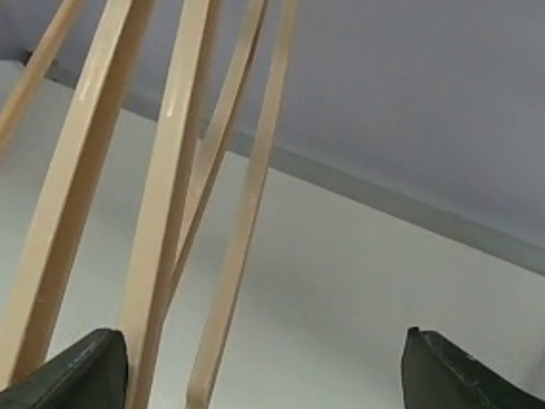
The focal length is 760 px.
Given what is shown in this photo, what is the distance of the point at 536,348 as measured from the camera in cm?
53.1

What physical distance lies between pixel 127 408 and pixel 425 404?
2.33 inches

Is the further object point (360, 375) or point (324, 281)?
point (324, 281)

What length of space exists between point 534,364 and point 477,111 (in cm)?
18.1

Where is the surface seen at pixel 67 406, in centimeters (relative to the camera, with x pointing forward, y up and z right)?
(10.6, -2.9, -2.9)

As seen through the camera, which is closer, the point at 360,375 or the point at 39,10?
the point at 360,375

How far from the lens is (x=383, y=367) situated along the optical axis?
52.9 cm

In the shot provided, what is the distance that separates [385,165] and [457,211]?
7.0 centimetres

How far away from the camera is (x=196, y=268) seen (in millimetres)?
591

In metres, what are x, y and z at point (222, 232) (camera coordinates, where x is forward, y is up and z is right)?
(0.610, -0.023, -0.040)

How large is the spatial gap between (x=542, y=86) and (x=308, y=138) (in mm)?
216

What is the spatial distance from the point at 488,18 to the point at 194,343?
299 mm

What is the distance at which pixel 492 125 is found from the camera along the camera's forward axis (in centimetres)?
53.3

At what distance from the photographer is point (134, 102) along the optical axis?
27.87 inches

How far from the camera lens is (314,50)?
22.48 inches

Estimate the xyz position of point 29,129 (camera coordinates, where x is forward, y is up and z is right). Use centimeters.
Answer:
(69.5, 6.9, -22.4)

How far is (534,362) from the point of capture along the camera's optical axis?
52.4cm

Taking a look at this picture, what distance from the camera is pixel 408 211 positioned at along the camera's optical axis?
61.7 cm

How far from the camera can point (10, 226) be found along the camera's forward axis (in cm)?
62.9

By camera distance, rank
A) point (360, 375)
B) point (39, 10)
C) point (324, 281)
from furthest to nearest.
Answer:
1. point (39, 10)
2. point (324, 281)
3. point (360, 375)

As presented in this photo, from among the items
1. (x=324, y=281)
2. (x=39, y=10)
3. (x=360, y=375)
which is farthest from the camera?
(x=39, y=10)

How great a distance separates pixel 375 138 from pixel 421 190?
0.059 m
